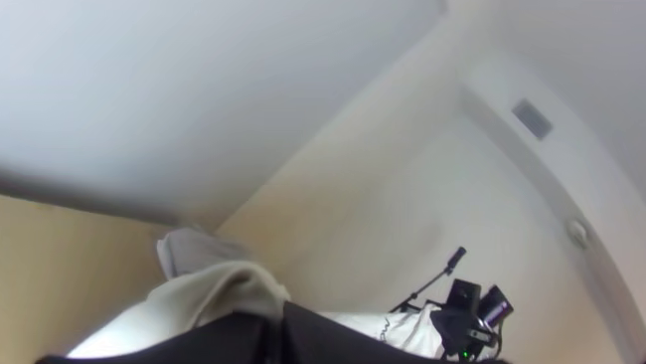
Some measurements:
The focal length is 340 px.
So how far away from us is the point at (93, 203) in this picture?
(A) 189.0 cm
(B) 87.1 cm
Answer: B
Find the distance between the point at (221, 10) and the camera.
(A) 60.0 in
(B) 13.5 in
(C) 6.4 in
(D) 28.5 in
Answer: D
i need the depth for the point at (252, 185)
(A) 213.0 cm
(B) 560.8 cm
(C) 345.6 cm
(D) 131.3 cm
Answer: D
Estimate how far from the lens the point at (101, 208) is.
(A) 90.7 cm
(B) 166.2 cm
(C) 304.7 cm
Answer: A
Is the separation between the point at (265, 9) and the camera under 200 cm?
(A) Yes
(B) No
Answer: A
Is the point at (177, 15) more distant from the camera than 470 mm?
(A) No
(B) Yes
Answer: B
